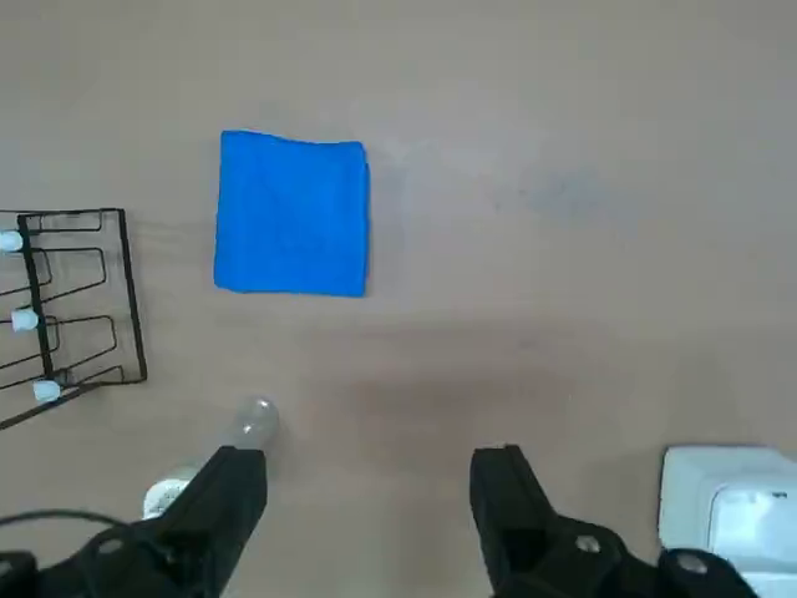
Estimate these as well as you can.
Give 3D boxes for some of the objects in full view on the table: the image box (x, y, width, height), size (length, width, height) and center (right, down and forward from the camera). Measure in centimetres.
blue folded cloth: [214, 131, 156, 166], [19.0, 18.6, 1.9], [-12.8, -9.8, 59.2] cm

